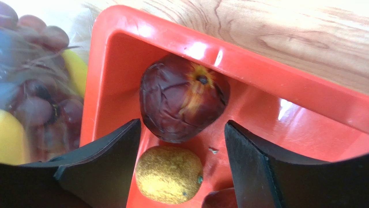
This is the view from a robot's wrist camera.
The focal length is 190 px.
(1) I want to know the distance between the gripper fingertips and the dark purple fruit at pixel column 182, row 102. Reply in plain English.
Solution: The distance from the fingertips to the dark purple fruit at pixel column 182, row 102 is 35 millimeters.
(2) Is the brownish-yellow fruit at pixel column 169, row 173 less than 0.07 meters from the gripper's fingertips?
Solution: yes
